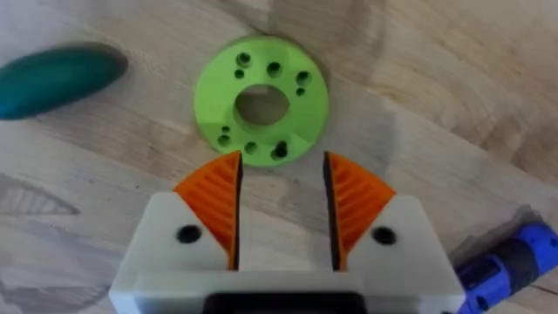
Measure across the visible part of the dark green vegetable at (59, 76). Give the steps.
Actual size ≈ 3.2 cm
Edges: (51, 49), (67, 103)
Size in pixels = √((67 − 51)² + (103 − 49)²) = 56 px
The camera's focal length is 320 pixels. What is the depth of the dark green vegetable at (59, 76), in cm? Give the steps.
Distance = focal length × actual size ÷ size in pixels = 320 × 3.2 ÷ 56 = 18.3 cm
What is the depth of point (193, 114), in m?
0.23
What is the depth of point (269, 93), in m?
0.22
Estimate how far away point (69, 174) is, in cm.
25.2
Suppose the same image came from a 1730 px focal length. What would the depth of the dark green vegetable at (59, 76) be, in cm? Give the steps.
Distance = focal length × actual size ÷ size in pixels = 1730 × 3.2 ÷ 56 = 98.9 cm
